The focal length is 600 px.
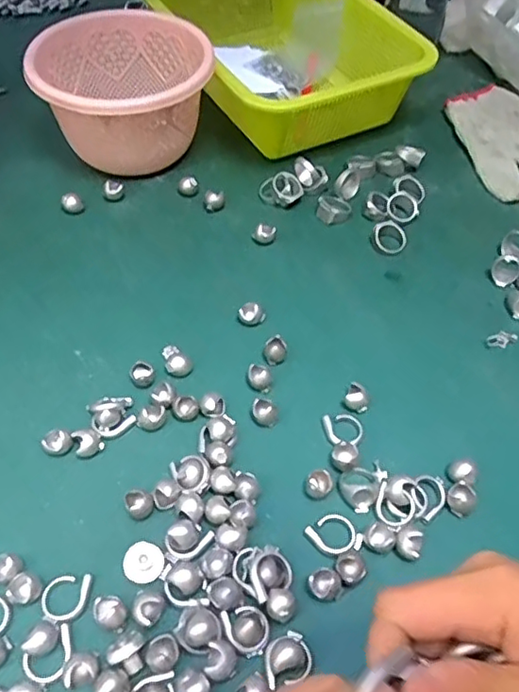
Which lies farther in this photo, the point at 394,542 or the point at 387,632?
the point at 394,542

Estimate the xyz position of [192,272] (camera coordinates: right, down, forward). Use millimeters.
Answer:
(-52, -58, 475)

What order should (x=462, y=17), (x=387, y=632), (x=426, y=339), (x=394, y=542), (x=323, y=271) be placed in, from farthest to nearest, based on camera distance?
(x=462, y=17)
(x=323, y=271)
(x=426, y=339)
(x=394, y=542)
(x=387, y=632)

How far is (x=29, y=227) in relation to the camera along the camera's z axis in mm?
495

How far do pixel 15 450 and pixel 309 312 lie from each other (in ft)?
0.73

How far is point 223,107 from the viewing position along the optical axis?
1.978 feet

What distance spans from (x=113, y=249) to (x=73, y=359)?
111mm

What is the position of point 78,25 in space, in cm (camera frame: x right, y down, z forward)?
(-16.0, -28.3, 53.7)

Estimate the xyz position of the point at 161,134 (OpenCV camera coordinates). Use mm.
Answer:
(-81, -174, 501)

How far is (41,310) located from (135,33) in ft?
0.94

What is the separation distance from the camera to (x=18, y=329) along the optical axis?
1.401 feet

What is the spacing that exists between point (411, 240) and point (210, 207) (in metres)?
0.17

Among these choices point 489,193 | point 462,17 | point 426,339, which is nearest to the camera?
point 426,339

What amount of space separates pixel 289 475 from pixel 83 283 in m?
0.22

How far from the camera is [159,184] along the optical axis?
0.54 metres

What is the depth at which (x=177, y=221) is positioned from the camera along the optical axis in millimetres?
508

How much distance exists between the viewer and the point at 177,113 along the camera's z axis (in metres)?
0.50

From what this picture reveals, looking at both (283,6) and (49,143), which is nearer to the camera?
(49,143)

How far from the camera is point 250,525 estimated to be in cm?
33.1

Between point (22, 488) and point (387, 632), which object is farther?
point (22, 488)

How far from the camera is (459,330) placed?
1.418 feet

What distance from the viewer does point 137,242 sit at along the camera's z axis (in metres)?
0.49

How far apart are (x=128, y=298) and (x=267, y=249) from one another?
0.390 ft
